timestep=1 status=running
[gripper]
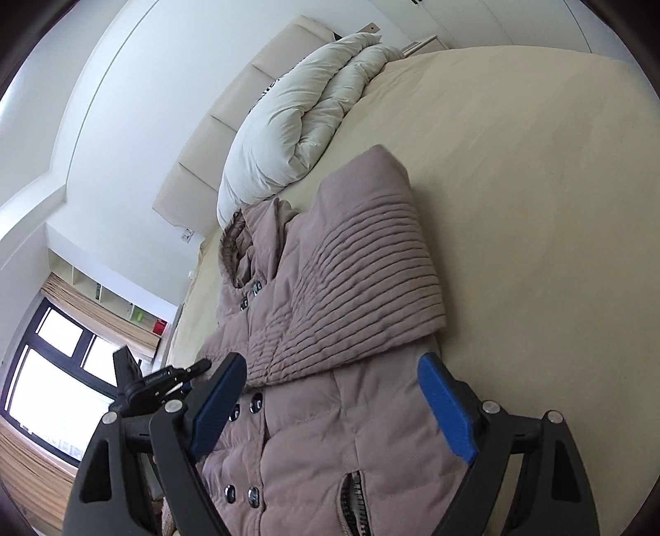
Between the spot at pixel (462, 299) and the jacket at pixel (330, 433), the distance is 136 mm.
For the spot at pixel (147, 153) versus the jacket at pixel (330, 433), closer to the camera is the jacket at pixel (330, 433).
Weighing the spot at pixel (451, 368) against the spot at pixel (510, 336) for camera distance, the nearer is the spot at pixel (510, 336).
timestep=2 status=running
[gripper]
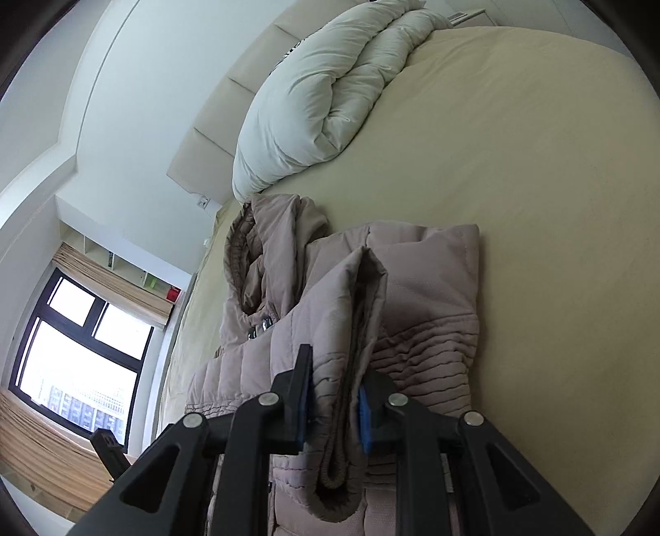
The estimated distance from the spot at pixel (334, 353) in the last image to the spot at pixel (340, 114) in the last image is 534 mm.
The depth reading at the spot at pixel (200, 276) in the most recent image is 1349 mm.
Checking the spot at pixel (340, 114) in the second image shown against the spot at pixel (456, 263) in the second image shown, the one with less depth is the spot at pixel (456, 263) in the second image shown.
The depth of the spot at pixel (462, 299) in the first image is 158 mm.
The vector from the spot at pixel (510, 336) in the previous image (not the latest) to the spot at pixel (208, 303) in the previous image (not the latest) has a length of 924 mm.
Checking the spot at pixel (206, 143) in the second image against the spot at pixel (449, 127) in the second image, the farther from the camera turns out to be the spot at pixel (206, 143) in the second image.
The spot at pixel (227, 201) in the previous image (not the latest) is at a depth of 954 mm.
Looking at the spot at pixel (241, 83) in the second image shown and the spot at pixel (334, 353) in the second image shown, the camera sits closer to the spot at pixel (334, 353) in the second image shown.
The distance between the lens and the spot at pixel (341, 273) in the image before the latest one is 192 mm.
